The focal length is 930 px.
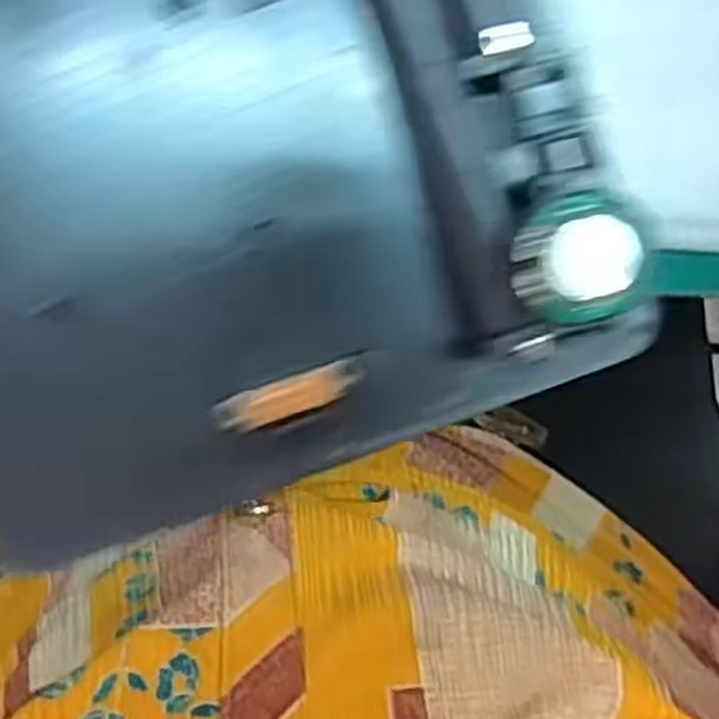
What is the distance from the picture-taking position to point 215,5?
169mm

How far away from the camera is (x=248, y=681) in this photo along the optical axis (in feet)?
0.813

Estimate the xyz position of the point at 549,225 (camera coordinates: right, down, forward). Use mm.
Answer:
(30, -22, 158)

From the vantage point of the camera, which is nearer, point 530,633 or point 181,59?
point 181,59

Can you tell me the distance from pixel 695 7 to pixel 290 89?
13.8 centimetres

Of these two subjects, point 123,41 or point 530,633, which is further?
point 530,633

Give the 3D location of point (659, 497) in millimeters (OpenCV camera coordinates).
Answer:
(141, 66, 468)

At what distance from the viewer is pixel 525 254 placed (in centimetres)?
15.8

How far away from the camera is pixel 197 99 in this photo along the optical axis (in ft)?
0.566

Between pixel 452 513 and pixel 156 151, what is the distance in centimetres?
22.4

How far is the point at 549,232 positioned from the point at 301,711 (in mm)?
150

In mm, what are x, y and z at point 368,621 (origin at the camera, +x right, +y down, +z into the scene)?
(2, 74, 265)

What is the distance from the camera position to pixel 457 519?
35.7 cm

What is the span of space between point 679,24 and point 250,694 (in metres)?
0.208

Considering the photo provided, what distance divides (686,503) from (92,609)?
0.988ft

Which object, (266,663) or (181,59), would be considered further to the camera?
(266,663)

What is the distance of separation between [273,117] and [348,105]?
1.4 cm

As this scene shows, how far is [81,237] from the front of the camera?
0.173 m

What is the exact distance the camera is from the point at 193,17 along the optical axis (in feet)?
0.555

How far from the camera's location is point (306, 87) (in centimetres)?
17.2

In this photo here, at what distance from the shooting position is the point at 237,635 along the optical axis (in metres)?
0.256
